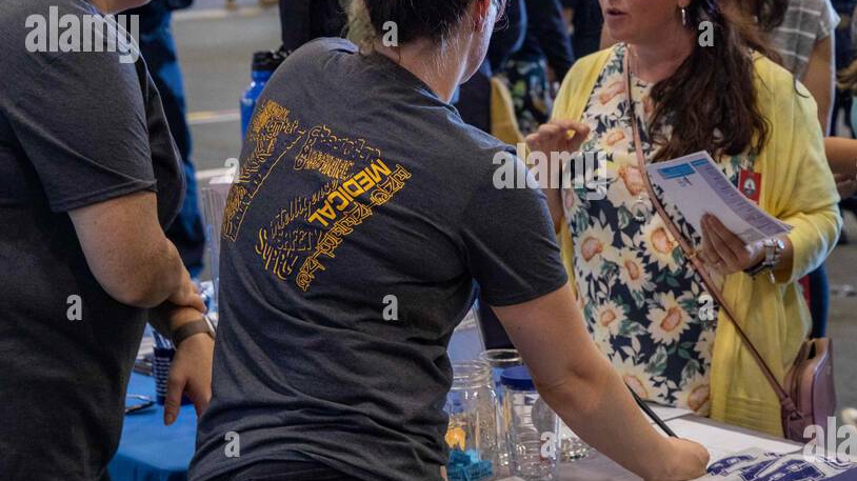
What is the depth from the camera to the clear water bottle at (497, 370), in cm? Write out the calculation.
Edges: (492, 349), (510, 475)
Real size across the view ≈ 19.4 cm
Size in pixels = √((510 − 492)² + (475 − 349)²) = 127 px
Focal length ≈ 1460 px
Distance = focal length × real size / size in pixels = 1460 × 19.4 / 127 = 223.0 cm
